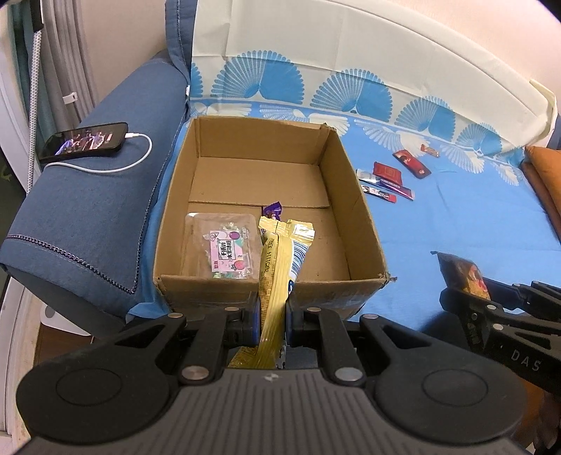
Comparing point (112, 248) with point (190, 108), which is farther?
point (190, 108)

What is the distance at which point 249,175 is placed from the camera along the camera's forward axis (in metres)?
0.518

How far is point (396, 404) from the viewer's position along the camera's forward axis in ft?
0.146

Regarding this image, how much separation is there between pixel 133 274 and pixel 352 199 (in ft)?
1.189

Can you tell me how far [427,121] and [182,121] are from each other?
0.810 m

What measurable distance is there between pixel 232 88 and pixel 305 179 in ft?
1.267

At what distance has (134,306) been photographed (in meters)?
0.332

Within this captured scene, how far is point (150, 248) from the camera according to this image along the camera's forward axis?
1.321 feet

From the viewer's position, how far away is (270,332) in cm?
12.2

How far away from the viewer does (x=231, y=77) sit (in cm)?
64.5

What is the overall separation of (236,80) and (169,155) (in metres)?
0.324

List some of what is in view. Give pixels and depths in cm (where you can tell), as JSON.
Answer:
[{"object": "dark blue padded armrest", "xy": [87, 210], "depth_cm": 28.1}, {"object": "white charging cable", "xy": [113, 170]}, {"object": "pink label", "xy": [224, 245], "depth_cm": 39.6}, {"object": "gold snack packet", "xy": [281, 266], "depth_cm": 14.5}, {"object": "cardboard box", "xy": [354, 196], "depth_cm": 40.6}, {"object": "smartphone", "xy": [86, 142], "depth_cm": 31.8}]

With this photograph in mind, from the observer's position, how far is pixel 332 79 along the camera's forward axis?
2.183 ft

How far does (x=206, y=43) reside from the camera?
0.555 metres

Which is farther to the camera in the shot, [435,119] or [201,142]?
[435,119]

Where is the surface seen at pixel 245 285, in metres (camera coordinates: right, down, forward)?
(-0.030, 0.056, 0.278)

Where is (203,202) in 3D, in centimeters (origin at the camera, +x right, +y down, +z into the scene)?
(-12.7, -5.7, 46.0)
